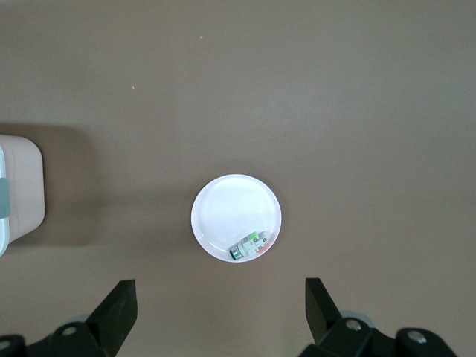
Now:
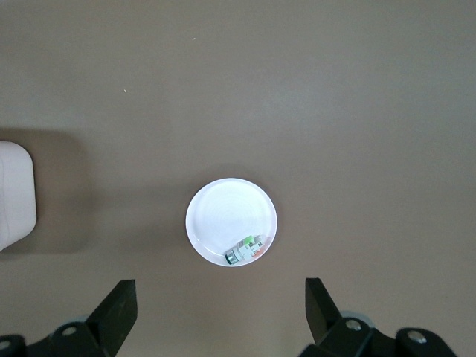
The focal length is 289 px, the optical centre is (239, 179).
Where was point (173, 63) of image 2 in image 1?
[181, 61]
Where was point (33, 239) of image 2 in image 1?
[41, 233]
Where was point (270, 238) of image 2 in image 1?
[274, 234]
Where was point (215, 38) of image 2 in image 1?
[222, 37]
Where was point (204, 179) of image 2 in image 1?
[210, 175]
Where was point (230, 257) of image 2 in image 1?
[234, 253]
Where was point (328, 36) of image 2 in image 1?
[333, 35]
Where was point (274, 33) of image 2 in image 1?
[280, 32]
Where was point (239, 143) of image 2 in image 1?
[245, 140]
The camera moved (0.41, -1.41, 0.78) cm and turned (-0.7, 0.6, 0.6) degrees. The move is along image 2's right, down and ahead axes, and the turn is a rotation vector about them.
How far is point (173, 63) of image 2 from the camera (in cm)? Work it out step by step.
In image 1: (181, 61)
Lens distortion: small
With the camera's turn undone = (181, 61) rotated by (0.7, -0.6, -0.6) degrees = (176, 57)
Parallax in y = 57 - 63 = -6 px, too small to triangulate
Estimated depth ≈ 55.6 cm
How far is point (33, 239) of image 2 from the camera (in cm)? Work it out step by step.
In image 1: (41, 233)
Lens distortion: small
With the camera's turn undone = (41, 233) rotated by (0.7, -0.6, -0.6) degrees = (38, 232)
Parallax in y = 232 - 239 = -7 px, too small to triangulate
Estimated depth ≈ 60.3 cm
